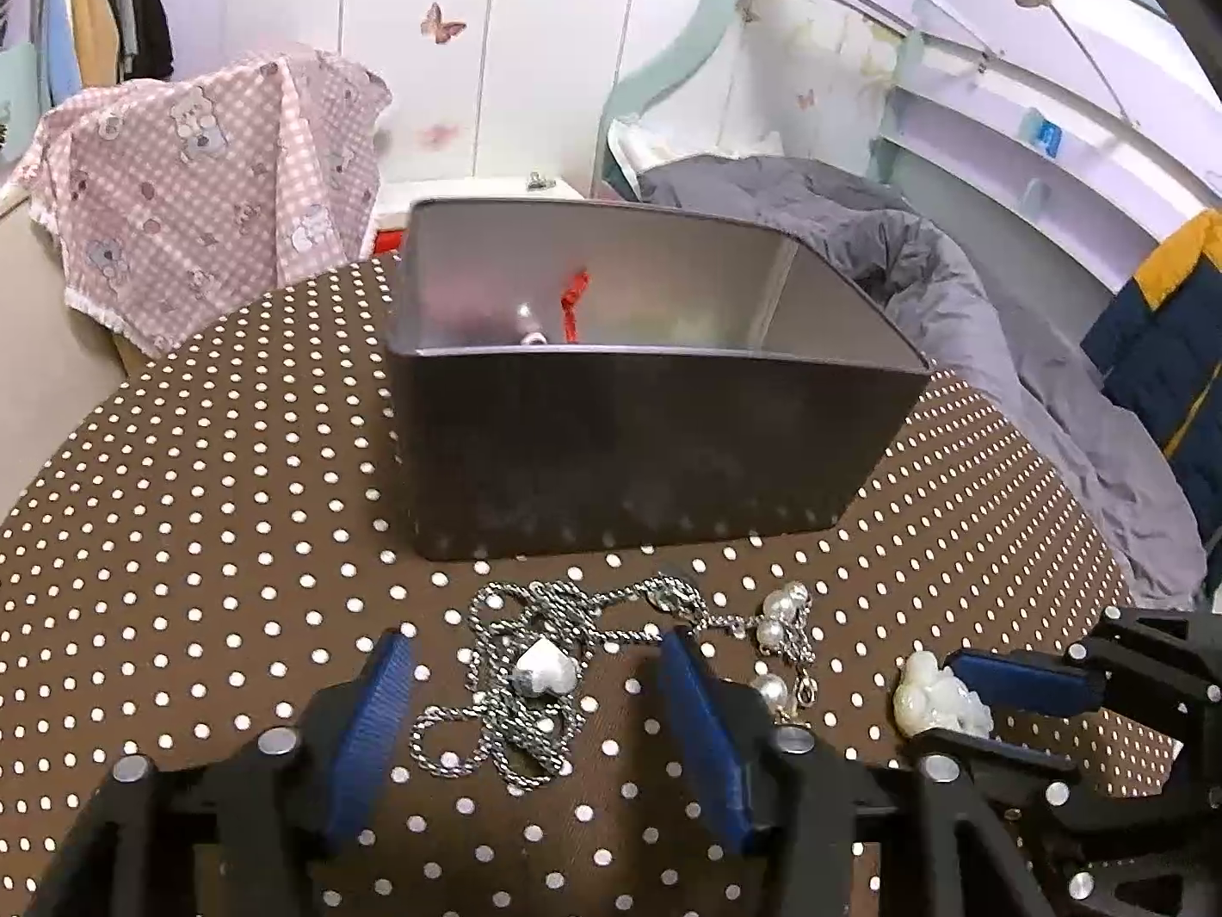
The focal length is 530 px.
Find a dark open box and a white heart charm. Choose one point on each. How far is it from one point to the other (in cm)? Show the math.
Dark open box: pixel (645, 455), depth ~ 12.3 cm
White heart charm: pixel (544, 668), depth ~ 12.1 cm
Difference across the image ~ 5.5 cm
Depth difference = 12.3 - 12.1 = 0.2 cm
Distance = sqrt(difference across the image**2 + depth difference**2) = sqrt(5.5**2 + 0.2**2) = 5.5 cm
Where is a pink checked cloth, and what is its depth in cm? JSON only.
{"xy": [207, 188], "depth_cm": 60.5}
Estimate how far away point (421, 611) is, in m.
0.134
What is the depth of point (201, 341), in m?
0.206
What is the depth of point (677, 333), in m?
0.202
